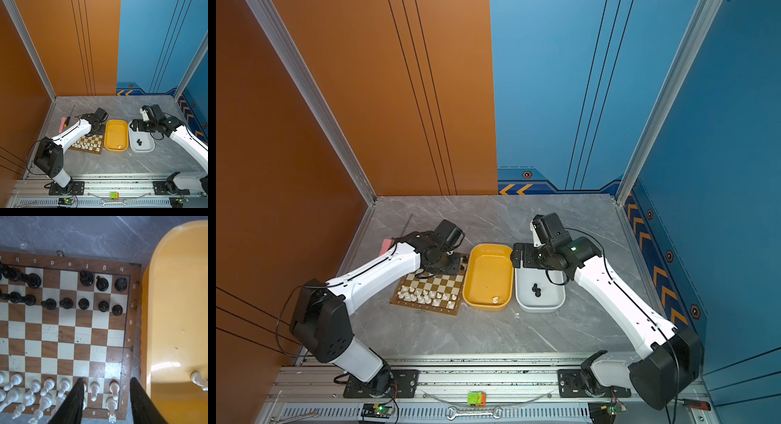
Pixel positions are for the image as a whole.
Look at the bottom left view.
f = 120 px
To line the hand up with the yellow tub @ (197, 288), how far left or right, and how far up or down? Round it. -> Right: 0.15m and up: 0.04m
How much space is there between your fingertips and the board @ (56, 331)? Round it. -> About 0.12m
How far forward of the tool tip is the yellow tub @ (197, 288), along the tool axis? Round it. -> About 0.12m
